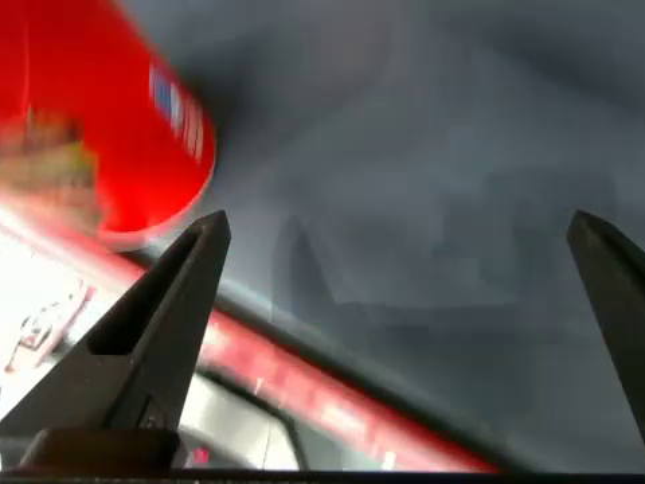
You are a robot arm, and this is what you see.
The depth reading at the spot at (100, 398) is 72mm.
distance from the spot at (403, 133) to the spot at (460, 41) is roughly 51mm
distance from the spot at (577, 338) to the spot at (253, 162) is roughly 145mm
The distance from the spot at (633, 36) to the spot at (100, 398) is 236mm.
